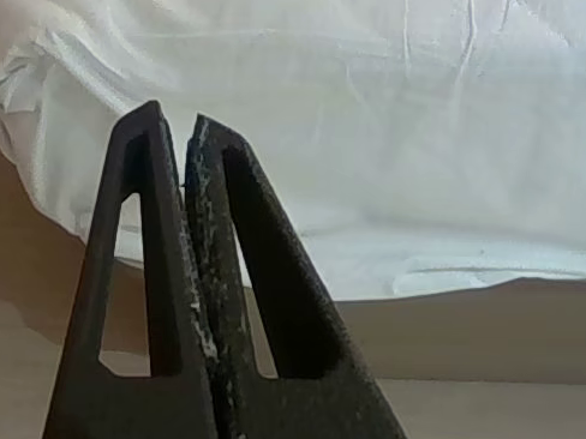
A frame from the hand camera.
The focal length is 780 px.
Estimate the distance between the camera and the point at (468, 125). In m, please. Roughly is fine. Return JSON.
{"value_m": 0.71}
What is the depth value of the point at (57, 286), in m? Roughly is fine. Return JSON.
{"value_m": 1.10}
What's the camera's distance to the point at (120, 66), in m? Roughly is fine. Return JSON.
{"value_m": 0.64}
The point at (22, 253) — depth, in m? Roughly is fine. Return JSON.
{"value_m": 1.13}
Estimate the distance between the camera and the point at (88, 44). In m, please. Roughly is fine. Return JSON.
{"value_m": 0.63}
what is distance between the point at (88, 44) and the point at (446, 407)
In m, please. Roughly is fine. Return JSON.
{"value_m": 0.68}
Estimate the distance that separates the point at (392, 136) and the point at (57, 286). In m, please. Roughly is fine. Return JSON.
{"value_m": 0.60}
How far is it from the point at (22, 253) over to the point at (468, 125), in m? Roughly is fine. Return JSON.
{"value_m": 0.71}
